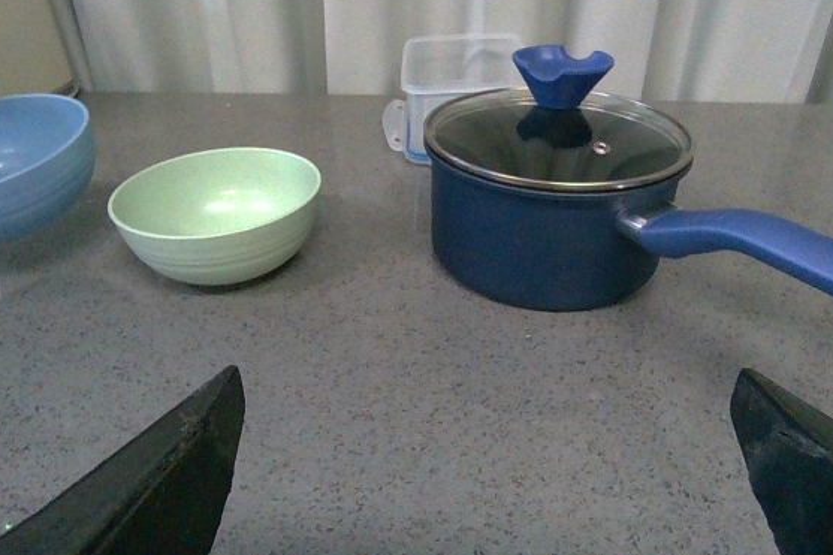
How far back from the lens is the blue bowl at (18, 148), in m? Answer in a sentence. In camera coordinates, the blue bowl at (18, 148) has a depth of 0.454 meters.
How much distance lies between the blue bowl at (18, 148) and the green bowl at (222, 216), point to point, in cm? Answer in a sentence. As the crow flies, the blue bowl at (18, 148) to the green bowl at (222, 216) is 17.0 centimeters.
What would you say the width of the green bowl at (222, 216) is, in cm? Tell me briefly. The width of the green bowl at (222, 216) is 12.2 centimeters.
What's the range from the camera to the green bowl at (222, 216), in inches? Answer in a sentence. From the lens, the green bowl at (222, 216) is about 17.5 inches away.
